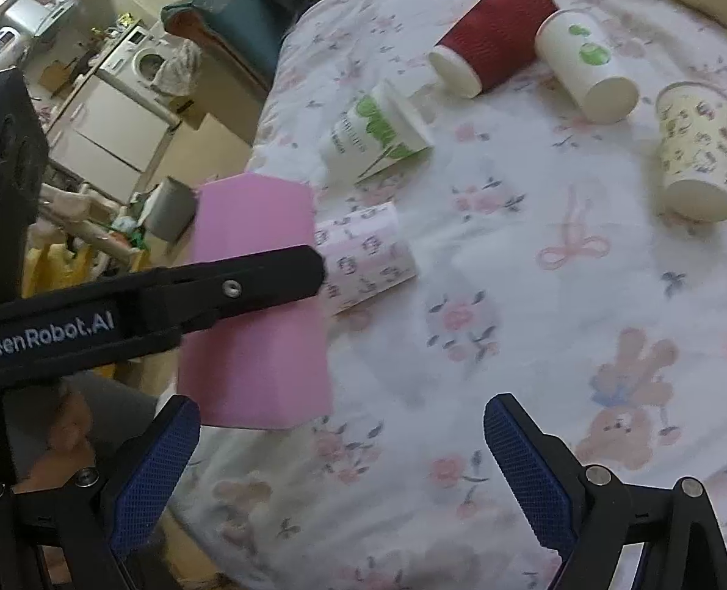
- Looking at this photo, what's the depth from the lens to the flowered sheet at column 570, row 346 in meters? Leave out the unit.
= 0.193
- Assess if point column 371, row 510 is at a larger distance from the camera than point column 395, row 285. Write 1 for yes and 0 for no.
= 0
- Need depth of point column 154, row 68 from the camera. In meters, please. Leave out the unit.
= 2.174
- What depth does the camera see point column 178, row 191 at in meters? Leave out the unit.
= 1.446
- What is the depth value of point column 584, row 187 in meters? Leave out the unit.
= 0.223
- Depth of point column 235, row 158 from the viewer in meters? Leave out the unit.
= 1.549
